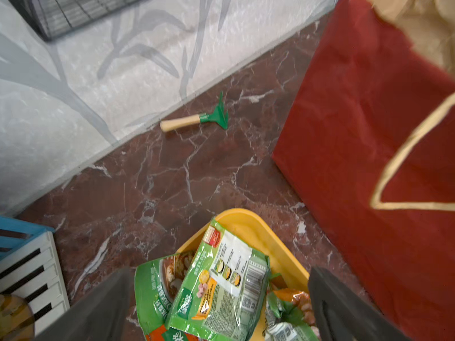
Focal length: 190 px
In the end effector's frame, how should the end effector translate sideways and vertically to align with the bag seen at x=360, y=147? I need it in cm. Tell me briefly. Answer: Move 13.2 cm right and 2.5 cm up.
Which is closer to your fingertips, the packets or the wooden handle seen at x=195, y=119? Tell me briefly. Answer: closer: the packets
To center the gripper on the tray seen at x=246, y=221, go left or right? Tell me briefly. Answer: Right!
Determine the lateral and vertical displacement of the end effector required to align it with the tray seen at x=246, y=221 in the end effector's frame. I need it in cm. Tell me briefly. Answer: The gripper should go 4.3 cm right and 12.0 cm down.
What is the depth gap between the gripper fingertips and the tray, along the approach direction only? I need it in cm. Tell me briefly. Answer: 17.6 cm ahead.
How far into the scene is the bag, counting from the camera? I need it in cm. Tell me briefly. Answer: The depth is 17.9 cm.
